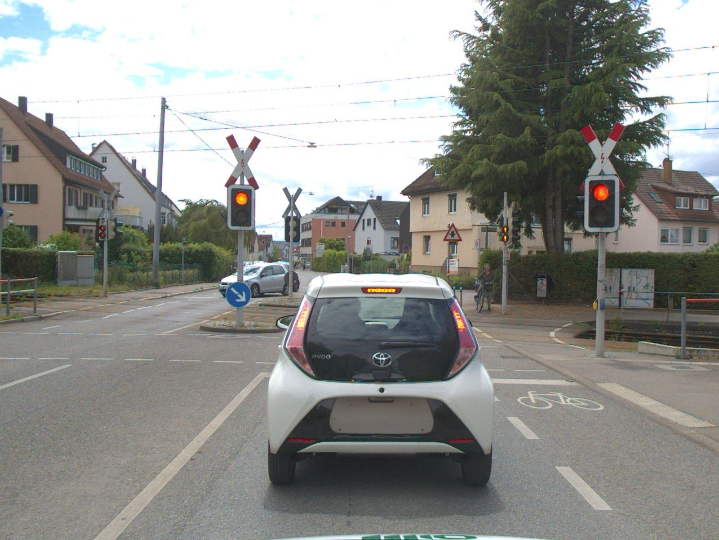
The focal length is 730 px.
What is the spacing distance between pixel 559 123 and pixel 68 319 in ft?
66.0

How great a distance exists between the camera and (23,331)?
1687 cm

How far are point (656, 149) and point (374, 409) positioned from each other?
79.7 feet

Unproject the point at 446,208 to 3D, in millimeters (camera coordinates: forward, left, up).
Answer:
(53351, -6430, 4305)

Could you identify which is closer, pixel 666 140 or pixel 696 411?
pixel 696 411

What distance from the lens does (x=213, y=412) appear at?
7.76 metres

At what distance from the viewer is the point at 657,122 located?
24.8m

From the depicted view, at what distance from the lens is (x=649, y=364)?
485 inches

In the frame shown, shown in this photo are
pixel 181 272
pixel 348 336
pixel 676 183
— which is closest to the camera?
pixel 348 336

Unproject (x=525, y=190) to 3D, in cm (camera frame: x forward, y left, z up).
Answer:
(2930, -675, 307)

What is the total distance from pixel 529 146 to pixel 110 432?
2543 centimetres

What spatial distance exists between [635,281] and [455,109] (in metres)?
9.42

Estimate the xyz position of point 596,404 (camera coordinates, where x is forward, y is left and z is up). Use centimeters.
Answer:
(854, -282, -152)

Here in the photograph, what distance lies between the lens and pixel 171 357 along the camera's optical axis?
12.1 meters

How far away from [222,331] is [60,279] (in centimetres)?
1975

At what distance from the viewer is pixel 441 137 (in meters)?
28.8

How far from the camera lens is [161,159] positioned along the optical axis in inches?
1585

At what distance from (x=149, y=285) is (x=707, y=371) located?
33499 mm

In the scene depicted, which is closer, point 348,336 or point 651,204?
point 348,336

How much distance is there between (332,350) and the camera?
16.3 ft

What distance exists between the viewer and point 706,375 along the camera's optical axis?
420 inches

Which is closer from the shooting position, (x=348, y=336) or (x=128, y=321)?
(x=348, y=336)

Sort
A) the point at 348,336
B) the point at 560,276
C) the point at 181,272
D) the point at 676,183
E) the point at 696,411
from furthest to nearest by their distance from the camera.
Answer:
the point at 676,183 > the point at 181,272 > the point at 560,276 > the point at 696,411 > the point at 348,336
